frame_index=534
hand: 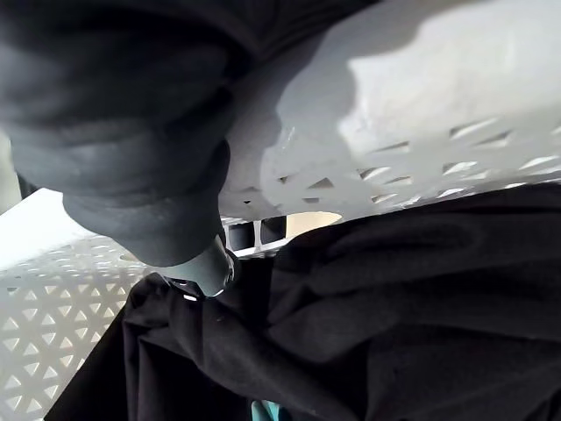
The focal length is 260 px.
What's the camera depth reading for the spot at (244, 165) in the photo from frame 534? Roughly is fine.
~8 cm
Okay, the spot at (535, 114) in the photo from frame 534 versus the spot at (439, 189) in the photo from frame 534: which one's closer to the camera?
the spot at (535, 114) in the photo from frame 534
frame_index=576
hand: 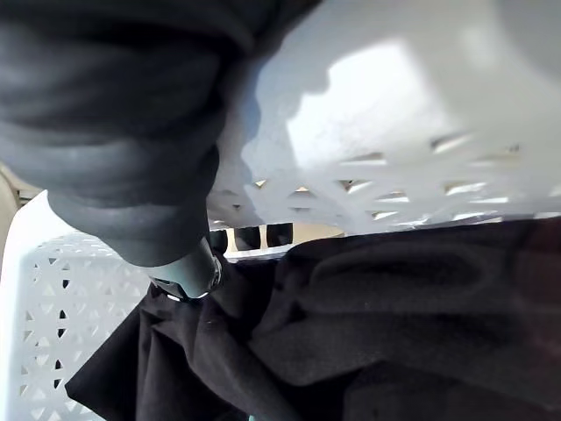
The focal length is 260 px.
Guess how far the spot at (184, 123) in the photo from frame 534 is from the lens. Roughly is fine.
~5 cm
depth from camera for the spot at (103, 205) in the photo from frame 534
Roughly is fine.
~6 cm
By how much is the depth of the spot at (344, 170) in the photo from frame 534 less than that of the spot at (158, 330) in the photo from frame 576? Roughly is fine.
4 cm
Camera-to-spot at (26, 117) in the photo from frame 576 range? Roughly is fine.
~4 cm
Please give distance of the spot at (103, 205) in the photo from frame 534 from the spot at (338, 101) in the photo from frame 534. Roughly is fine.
~6 cm
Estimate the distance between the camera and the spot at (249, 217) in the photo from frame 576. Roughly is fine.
~10 cm
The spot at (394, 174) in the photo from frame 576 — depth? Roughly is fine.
~8 cm
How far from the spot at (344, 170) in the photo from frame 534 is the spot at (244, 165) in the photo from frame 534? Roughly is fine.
~3 cm
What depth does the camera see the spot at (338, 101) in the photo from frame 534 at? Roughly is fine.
~6 cm
